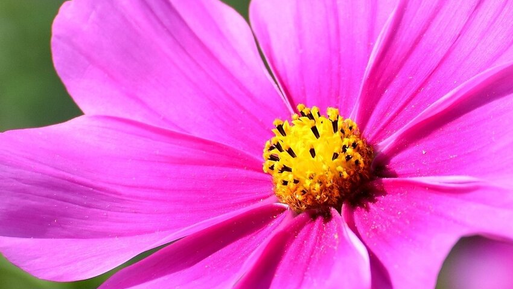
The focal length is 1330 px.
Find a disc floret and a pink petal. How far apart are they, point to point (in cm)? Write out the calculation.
Disc floret: pixel (316, 158), depth ≈ 17.3 cm
Pink petal: pixel (168, 279), depth ≈ 16.3 cm
Difference in the image plane ≈ 2.3 cm
Depth difference = 17.3 − 16.3 = 1.0 cm
Straight-line distance = √(difference in the image plane² + depth difference²) = √(2.3² + 1.0²) = 2.5 cm
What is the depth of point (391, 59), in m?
0.18
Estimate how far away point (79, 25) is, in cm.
17.9
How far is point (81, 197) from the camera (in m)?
0.17
